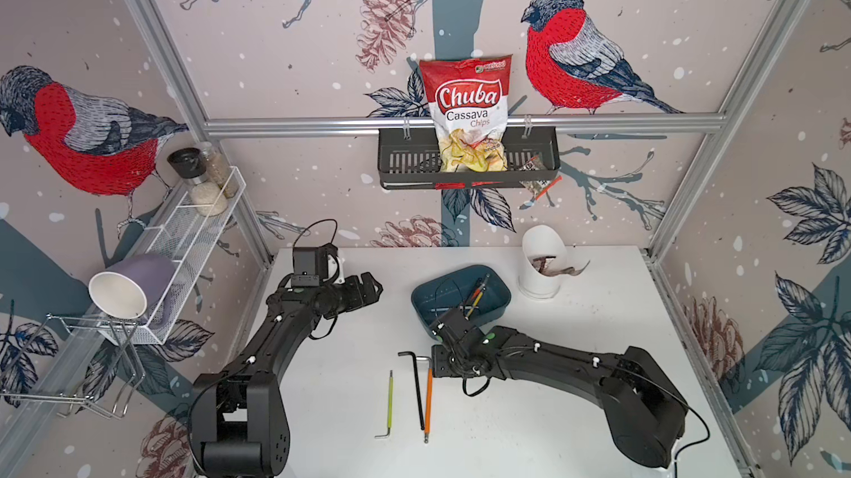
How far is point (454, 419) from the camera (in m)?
0.909
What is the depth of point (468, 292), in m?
1.119
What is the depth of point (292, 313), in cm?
61.8
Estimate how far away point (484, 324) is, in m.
1.063
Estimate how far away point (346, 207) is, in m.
1.150
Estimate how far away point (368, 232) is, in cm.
123.9
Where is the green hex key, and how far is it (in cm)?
(391, 382), 96.4 cm
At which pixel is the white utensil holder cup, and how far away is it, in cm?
(543, 247), 107.6 cm
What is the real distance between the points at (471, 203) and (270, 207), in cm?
56.6
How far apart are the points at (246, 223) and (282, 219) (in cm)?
9.7
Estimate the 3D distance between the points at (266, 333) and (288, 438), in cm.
14.3
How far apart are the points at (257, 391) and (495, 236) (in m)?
0.910
